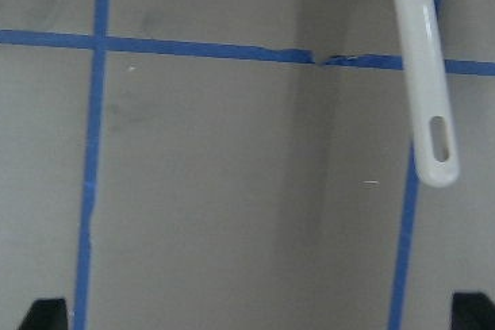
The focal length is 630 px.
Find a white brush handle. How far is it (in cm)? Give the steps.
Location: (433, 133)
Endpoints: (407, 90), (445, 85)
Apparent span = √((445 − 407)² + (90 − 85)²) = 38 px
Real span ≈ 2.3 cm
Distance from the camera = focal length × real span ÷ apparent span = 630 × 2.3 ÷ 38 = 38.1 cm
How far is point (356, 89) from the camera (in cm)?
45.9
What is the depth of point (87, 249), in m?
0.462
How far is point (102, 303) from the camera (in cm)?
46.7
